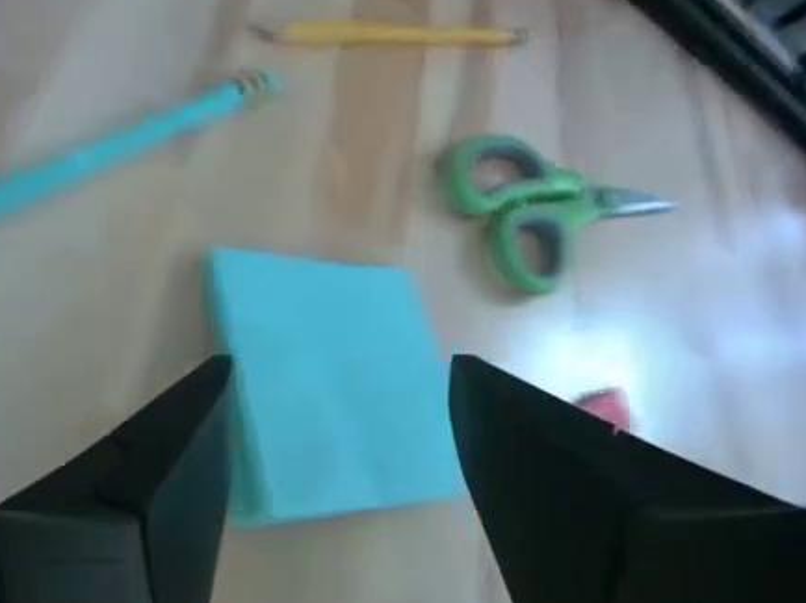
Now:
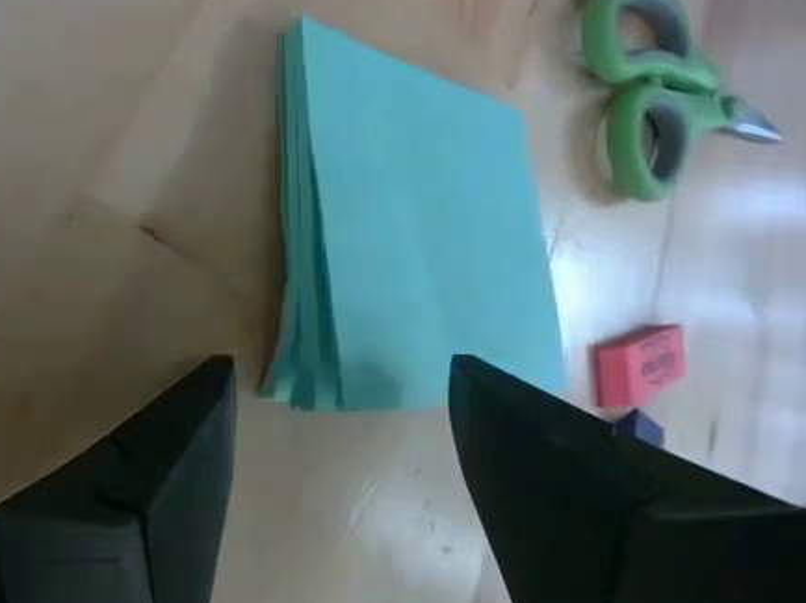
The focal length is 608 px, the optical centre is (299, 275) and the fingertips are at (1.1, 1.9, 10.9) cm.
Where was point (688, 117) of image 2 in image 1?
[561, 220]
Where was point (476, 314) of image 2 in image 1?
[388, 433]
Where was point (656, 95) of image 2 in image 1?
[524, 214]
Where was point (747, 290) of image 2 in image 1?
[685, 337]
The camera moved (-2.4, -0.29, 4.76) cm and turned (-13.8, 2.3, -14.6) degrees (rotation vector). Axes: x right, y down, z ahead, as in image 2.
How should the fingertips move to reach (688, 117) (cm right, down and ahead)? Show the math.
Same point in image 1: (561, 220)
Lens distortion: small
Corrected for the turn = (561, 220) rotated by (13.8, -2.3, 14.6) degrees = (566, 138)
Shift in x = 566 - 688 = -122 px
Pixels from centre = 566 - 299 = 267 px
Depth = (focal length × move right - pixels from centre × move ahead) / shift = (608 × (-2.4) - 267 × 4.76) / (-122) = (-1459.2 - 1270.92) / (-122) = -2730.12 / (-122) = 22.4 cm
Right of the camera ≈ 14.5 cm
Down from the camera ≈ -5.9 cm
Offset = (right, down, depth) - fingertips = (14.5, -5.9, 22.4) - (1.1, 1.9, 10.9) = (13.4, -7.8, 11.5) cm
Between the fingers? no
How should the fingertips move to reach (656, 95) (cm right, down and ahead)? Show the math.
Same point in image 1: (524, 214)
Lens distortion: small
Corrected for the turn = (524, 214) rotated by (13.8, -2.3, 14.6) degrees = (533, 122)
Shift in x = 533 - 656 = -123 px
Pixels from centre = 533 - 299 = 234 px
Depth = (focal length × move right - pixels from centre × move ahead) / shift = (608 × (-2.4) - 234 × 4.76) / (-123) = (-1459.2 - 1113.84) / (-123) = -2573.04 / (-123) = 20.9 cm
Right of the camera ≈ 12.5 cm
Down from the camera ≈ -6.3 cm
Offset = (right, down, depth) - fingertips = (12.5, -6.3, 20.9) - (1.1, 1.9, 10.9) = (11.4, -8.2, 10.0) cm
Between the fingers? no
